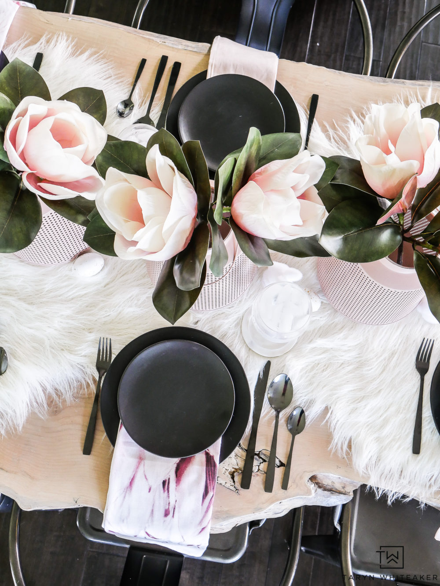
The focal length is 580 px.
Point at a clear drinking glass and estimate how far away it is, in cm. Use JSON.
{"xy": [276, 319], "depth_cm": 96.3}
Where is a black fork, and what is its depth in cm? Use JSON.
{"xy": [422, 371], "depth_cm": 104.2}
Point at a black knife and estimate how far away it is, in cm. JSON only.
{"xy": [255, 425], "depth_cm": 101.4}
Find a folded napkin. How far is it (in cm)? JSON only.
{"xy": [161, 496], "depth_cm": 95.6}
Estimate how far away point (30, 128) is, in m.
0.73
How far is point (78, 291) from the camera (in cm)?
105.8
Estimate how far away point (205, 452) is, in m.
0.97
